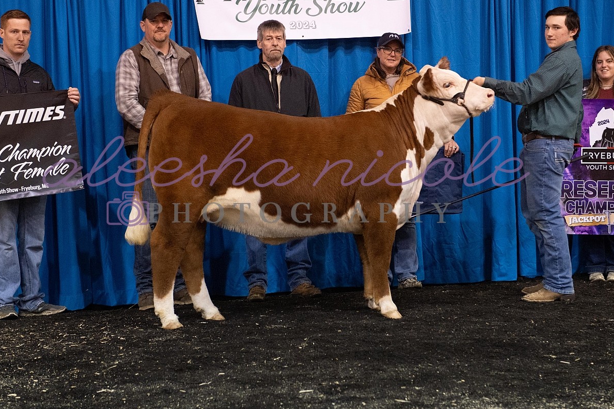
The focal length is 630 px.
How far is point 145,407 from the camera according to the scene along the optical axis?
99.0 inches

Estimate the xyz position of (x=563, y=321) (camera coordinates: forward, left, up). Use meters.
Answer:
(3.93, -1.56, -0.71)

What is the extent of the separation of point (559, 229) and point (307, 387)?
99.1 inches

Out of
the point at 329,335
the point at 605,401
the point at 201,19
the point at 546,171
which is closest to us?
the point at 605,401

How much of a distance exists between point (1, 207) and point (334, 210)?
2421mm

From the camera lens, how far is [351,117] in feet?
13.5

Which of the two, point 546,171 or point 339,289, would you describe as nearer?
point 546,171

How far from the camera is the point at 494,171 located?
5.70 meters

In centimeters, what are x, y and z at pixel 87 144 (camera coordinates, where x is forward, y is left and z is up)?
(517, 181, 49)

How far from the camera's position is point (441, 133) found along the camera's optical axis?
418cm

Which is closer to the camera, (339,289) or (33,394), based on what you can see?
(33,394)

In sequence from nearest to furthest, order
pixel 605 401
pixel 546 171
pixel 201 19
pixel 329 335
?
pixel 605 401, pixel 329 335, pixel 546 171, pixel 201 19

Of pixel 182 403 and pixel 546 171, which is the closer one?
pixel 182 403

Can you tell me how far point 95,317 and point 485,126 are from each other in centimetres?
365

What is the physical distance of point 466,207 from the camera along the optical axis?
576 cm

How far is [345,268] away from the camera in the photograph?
5.65 m

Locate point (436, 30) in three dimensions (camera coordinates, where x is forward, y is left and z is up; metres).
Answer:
(5.57, -1.14, 1.53)

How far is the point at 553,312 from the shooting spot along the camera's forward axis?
4171 mm

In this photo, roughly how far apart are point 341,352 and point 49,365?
4.82 feet

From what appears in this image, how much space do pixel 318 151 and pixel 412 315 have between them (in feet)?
4.03

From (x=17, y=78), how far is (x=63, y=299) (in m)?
1.79

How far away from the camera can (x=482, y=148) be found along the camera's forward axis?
572cm

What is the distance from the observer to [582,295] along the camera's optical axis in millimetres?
4754
